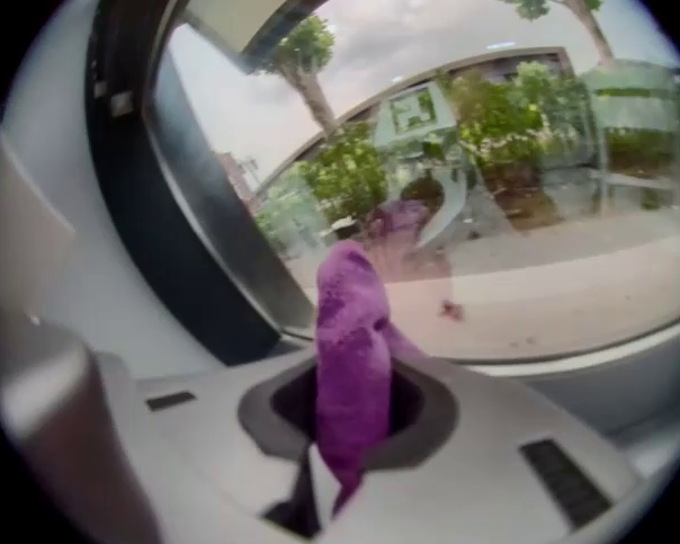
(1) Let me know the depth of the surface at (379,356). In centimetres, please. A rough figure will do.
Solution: 8 centimetres
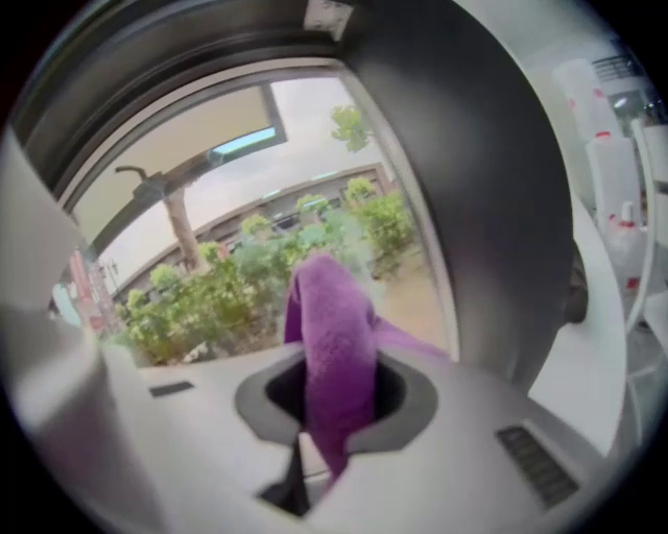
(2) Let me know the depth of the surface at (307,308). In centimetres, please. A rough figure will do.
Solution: 9 centimetres
